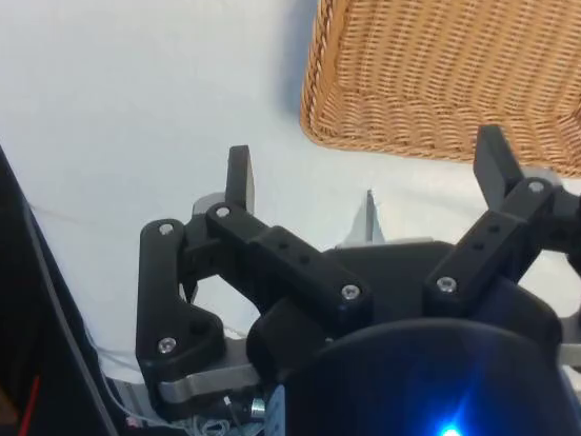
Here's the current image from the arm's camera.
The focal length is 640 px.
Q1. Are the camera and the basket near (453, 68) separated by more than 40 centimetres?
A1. yes

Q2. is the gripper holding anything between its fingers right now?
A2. no, it's empty

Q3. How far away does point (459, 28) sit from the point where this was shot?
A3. 56 centimetres

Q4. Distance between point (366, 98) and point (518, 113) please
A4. 15 centimetres

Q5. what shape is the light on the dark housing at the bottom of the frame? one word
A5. round

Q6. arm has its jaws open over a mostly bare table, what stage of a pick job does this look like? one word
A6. reaching

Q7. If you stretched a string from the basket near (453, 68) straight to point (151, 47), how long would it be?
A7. 27 centimetres

